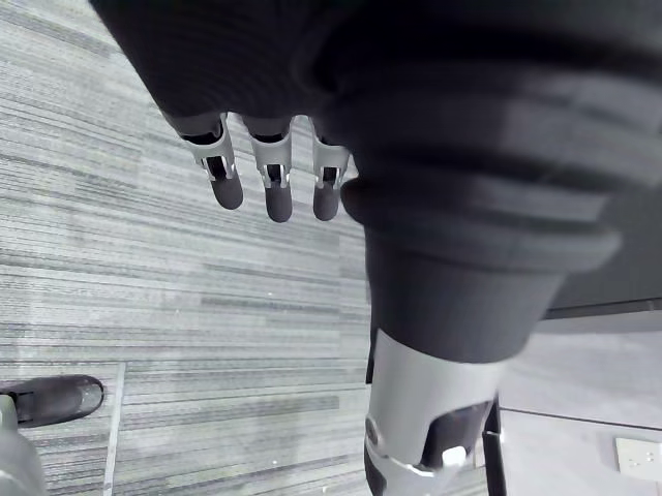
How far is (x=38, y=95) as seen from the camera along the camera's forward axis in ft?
1.73

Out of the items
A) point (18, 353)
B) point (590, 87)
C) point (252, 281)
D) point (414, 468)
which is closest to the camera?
point (590, 87)

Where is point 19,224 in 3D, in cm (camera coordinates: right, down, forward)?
(-49.6, -5.1, 48.6)

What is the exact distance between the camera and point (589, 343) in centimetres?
86.2

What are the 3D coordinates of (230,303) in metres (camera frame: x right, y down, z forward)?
(-0.217, 0.091, 0.628)

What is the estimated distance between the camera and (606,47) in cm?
4.0

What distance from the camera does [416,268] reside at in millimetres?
59

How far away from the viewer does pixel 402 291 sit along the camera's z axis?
0.06m

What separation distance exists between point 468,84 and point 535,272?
0.105 feet

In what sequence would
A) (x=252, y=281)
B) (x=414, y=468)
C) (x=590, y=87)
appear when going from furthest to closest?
(x=252, y=281) > (x=414, y=468) > (x=590, y=87)

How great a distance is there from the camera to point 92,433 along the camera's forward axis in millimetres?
489

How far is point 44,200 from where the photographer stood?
50.9 centimetres

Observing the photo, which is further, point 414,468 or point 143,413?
point 143,413

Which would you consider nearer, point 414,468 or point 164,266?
point 414,468

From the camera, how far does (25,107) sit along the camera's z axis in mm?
515

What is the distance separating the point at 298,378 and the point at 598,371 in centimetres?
79.4

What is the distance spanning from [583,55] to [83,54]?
811 mm

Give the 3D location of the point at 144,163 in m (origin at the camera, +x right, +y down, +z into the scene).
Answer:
(-0.366, -0.177, 0.594)

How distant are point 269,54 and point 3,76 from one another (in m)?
0.74

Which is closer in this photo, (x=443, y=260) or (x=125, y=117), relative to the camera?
(x=443, y=260)

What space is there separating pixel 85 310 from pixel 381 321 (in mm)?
612

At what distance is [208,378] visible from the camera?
58.6cm

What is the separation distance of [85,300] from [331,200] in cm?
54.1
